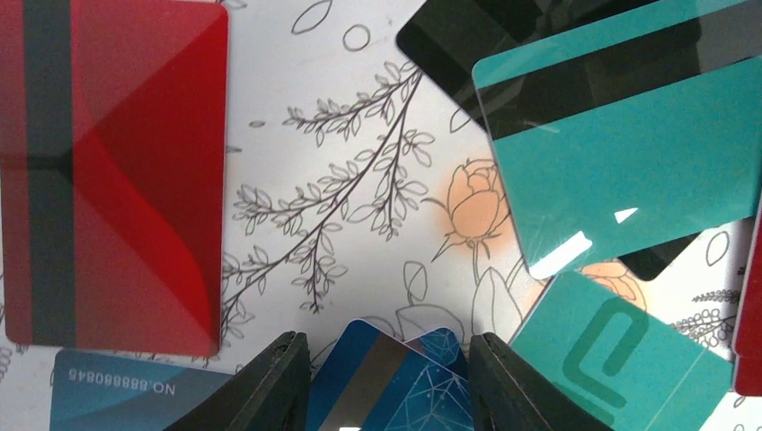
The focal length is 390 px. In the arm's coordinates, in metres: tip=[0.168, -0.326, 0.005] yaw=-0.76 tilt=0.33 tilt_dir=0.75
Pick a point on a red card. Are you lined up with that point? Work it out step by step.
Red card: pixel (115, 63)
Spot straight below the gripper: (390, 354)
Gap right in the image ≈ -0.063 m
Gap up in the image ≈ 0.071 m
Image right, in the arm's axes = (cos(yaw), sin(yaw)) = (cos(-0.76), sin(-0.76)) = (0.725, -0.689)
Image up, in the arm's axes = (-sin(yaw), cos(yaw)) = (0.689, 0.725)
Move = gap right × image right + gap up × image up = -0.063 × (0.725, -0.689) + 0.071 × (0.689, 0.725) = (0.003, 0.095) m
Goal = tip + move = (0.168, -0.326) + (0.003, 0.095) = (0.171, -0.231) m
Length of the move = √(0.003² + 0.095²) = 0.095 m
Lined up (within 0.02 m)? 0.095 ≥ 0.02, so no
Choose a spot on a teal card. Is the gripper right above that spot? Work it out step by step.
Teal card: pixel (636, 373)
Spot straight below the gripper: (390, 354)
Gap right in the image ≈ 0.062 m
Gap up in the image ≈ -0.007 m
Image right, in the arm's axes = (cos(yaw), sin(yaw)) = (cos(-0.76), sin(-0.76)) = (0.725, -0.689)
Image up, in the arm's axes = (-sin(yaw), cos(yaw)) = (0.689, 0.725)
Move = gap right × image right + gap up × image up = 0.062 × (0.725, -0.689) + (-0.007) × (0.689, 0.725) = (0.040, -0.048) m
Goal = tip + move = (0.168, -0.326) + (0.040, -0.048) = (0.208, -0.374) m
Length of the move = √(0.040² + (-0.048)²) = 0.062 m
Lined up (within 0.02 m)? 0.062 ≥ 0.02, so no
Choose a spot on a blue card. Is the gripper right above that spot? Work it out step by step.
Blue card: pixel (382, 390)
Spot straight below the gripper: (390, 354)
Gap right in the image ≈ -0.002 m
Gap up in the image ≈ -0.009 m
Image right, in the arm's axes = (cos(yaw), sin(yaw)) = (cos(-0.76), sin(-0.76)) = (0.725, -0.689)
Image up, in the arm's axes = (-sin(yaw), cos(yaw)) = (0.689, 0.725)
Move = gap right × image right + gap up × image up = -0.002 × (0.725, -0.689) + (-0.009) × (0.689, 0.725) = (-0.008, -0.005) m
Goal = tip + move = (0.168, -0.326) + (-0.008, -0.005) = (0.160, -0.331) m
Length of the move = √((-0.008)² + (-0.005)²) = 0.009 m
Lined up (within 0.02 m)? 0.009 < 0.02, so yes
